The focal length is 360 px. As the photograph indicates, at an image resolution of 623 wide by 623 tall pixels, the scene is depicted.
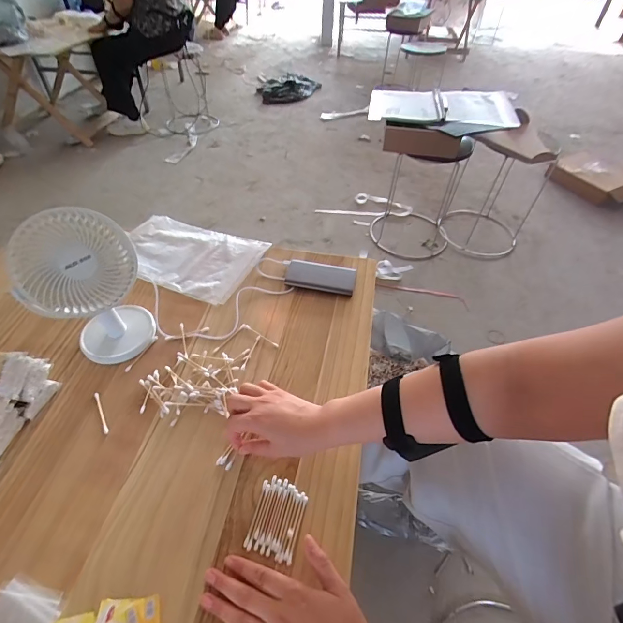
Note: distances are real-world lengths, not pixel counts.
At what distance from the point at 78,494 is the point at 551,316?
59.24 inches

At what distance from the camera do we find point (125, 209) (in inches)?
64.67

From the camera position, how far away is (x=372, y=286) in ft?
2.249

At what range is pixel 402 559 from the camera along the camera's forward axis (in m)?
0.833

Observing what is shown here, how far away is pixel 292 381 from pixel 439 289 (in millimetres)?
1027

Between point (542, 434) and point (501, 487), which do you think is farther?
point (501, 487)

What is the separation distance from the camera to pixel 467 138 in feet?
3.772

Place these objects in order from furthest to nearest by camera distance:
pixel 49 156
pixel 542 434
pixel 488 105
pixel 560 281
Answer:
1. pixel 49 156
2. pixel 560 281
3. pixel 488 105
4. pixel 542 434

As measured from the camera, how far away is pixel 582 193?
5.324ft

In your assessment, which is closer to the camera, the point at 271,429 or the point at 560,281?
the point at 271,429

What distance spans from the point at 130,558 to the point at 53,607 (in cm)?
7.6

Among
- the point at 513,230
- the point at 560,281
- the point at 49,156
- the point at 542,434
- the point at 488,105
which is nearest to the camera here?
the point at 542,434

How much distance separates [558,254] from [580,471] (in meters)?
1.408

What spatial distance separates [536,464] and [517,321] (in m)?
1.009

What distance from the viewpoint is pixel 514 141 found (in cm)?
133.0

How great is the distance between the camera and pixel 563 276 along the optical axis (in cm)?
146.3

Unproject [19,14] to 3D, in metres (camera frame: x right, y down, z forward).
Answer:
(-1.542, -1.570, 1.891)

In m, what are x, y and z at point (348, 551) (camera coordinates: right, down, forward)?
(0.042, 0.274, 0.409)

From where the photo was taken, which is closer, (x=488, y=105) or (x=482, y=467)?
(x=482, y=467)

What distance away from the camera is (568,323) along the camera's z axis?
134.6 cm

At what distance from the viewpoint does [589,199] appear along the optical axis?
5.345 ft

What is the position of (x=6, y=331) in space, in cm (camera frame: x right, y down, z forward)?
(-51.4, 3.4, 60.2)

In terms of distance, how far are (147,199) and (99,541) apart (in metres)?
1.750
